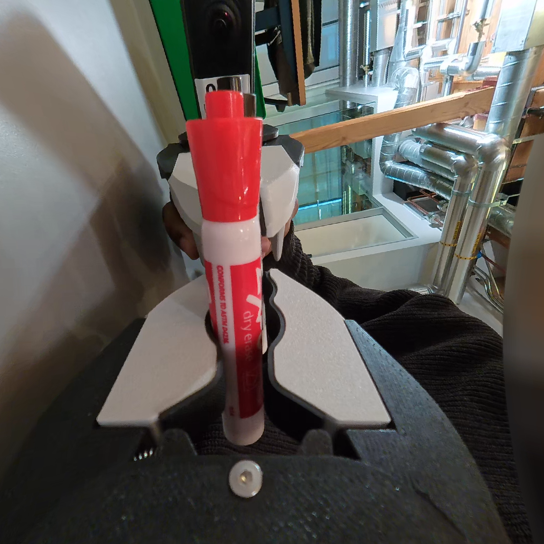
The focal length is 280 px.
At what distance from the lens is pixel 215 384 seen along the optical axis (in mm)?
69

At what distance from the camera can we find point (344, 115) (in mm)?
5119

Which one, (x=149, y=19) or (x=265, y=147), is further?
(x=149, y=19)

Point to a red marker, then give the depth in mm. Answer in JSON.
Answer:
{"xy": [234, 263], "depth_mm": 74}

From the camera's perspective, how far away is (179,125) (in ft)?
1.090

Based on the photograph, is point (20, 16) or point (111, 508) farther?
point (20, 16)

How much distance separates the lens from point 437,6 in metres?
3.530

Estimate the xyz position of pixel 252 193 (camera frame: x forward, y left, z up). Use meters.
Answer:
(0.071, 0.005, 0.019)

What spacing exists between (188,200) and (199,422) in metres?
0.098

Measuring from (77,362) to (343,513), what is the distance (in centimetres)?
10.7

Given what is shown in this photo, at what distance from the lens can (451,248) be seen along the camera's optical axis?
2.954 m

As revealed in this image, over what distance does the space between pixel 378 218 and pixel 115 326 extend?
14.300 ft

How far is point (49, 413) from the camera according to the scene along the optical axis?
58 mm

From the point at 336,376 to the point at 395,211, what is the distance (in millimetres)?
4294

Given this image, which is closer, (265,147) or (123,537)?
(123,537)

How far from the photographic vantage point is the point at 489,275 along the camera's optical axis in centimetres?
300.1

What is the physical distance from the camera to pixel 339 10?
4667 mm

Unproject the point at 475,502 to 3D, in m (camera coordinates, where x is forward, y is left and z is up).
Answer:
(0.051, -0.037, -0.042)
